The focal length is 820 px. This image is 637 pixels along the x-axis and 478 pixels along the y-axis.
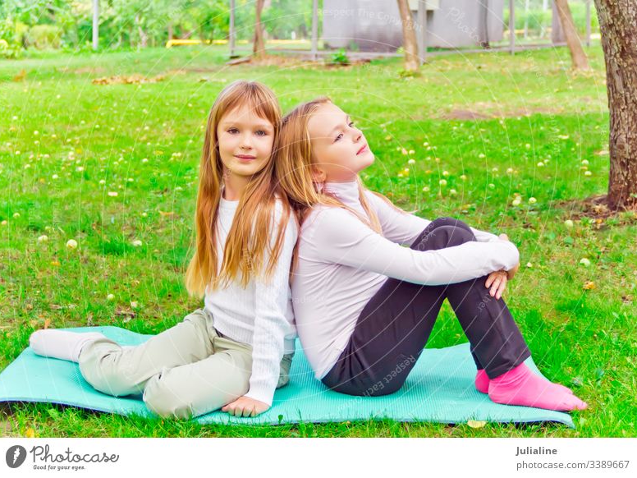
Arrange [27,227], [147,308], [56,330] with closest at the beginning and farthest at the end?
[56,330], [147,308], [27,227]

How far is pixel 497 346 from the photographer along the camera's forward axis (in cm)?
232

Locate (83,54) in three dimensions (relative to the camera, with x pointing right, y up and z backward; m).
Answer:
(-1.60, 1.25, -5.59)

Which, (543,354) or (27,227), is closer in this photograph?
(543,354)

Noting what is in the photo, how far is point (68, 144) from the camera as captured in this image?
5.36 metres

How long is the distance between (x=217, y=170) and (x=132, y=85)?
3.50 m

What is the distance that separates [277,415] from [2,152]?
351cm

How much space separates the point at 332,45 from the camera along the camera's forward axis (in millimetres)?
6285

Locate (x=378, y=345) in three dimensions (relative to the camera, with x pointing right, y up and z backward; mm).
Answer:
(169, -302, -2340)

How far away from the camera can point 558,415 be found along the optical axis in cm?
234

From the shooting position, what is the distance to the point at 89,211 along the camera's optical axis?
4237 millimetres

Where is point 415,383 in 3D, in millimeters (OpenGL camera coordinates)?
(307, -454, -2596)

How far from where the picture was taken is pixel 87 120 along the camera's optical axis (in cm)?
568

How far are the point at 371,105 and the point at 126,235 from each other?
8.43 ft

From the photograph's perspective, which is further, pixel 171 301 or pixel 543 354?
pixel 171 301

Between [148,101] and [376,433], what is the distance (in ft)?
13.0

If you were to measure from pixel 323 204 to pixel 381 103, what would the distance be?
3.66 meters

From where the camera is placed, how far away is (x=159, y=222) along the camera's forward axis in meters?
4.04

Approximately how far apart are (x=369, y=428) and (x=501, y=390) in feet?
1.32

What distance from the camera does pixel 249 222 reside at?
2344mm

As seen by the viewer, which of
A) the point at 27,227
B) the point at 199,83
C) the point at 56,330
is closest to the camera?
the point at 56,330

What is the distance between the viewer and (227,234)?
2.44 metres

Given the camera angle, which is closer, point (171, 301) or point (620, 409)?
point (620, 409)
